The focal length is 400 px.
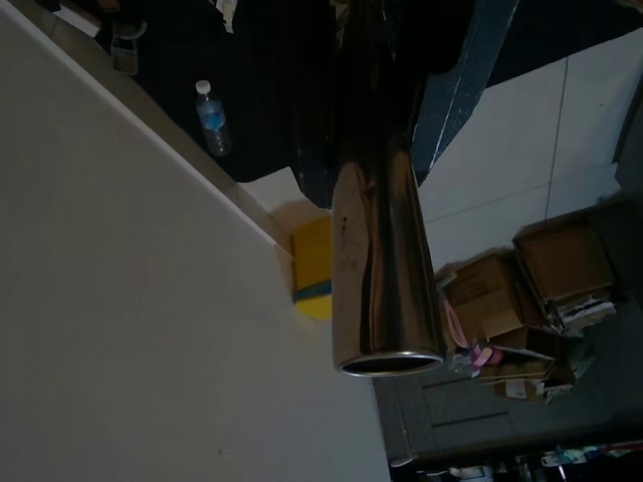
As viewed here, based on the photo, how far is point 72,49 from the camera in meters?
0.756

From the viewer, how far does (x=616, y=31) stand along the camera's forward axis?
0.932 meters

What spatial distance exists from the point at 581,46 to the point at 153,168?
3.448 feet

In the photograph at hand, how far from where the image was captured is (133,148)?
835mm

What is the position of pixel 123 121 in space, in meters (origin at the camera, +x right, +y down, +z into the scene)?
(-0.418, -0.266, 0.832)

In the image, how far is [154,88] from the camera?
2.974 feet

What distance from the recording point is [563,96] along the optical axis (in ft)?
3.614

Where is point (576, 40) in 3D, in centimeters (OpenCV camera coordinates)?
(60.5, -49.2, 94.0)

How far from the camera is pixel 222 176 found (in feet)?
3.788

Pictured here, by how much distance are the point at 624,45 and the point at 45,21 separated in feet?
4.198

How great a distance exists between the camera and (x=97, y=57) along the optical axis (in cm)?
81.0

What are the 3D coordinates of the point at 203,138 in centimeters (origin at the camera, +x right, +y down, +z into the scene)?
(-31.2, -28.8, 104.7)

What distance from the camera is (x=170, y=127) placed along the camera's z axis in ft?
3.182

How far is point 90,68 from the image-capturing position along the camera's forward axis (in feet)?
2.560
